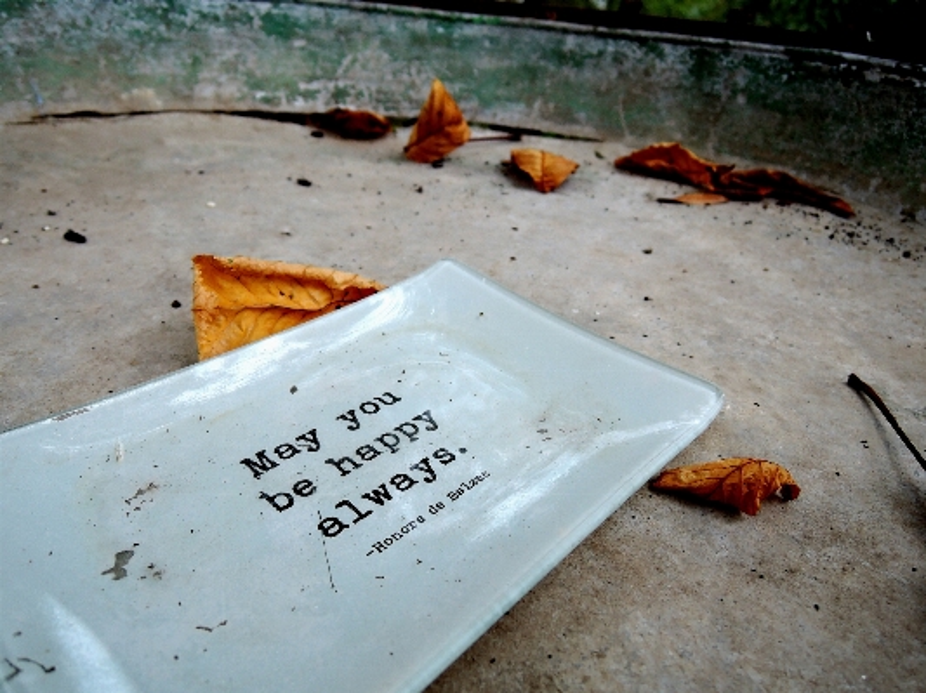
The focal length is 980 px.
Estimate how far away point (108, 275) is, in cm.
23.9
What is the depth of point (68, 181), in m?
0.281
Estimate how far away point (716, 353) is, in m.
0.229
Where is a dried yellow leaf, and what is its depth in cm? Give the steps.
Location: (263, 299)
Opposite edges: (193, 310), (377, 282)
Apparent size = sqrt((377 - 193)^2 + (310 - 282)^2) = 186 px
True size ≈ 4.1 cm
Depth = focal length * true size / apparent size = 980 * 4.1 / 186 = 21.6 cm
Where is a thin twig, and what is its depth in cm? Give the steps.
Location: (885, 412)
Opposite edges: (852, 374), (925, 469)
Apparent size = sqrt((925 - 852)^2 + (469 - 374)^2) = 120 px
True size ≈ 2.7 cm
Depth = focal length * true size / apparent size = 980 * 2.7 / 120 = 22.1 cm
